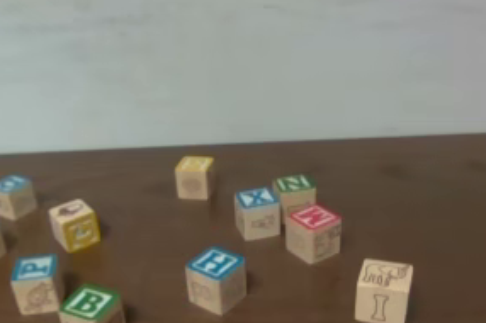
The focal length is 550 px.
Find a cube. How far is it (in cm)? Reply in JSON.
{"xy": [383, 284], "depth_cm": 33.0}
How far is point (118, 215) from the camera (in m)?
0.50
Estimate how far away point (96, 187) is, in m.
0.56
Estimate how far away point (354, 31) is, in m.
0.53
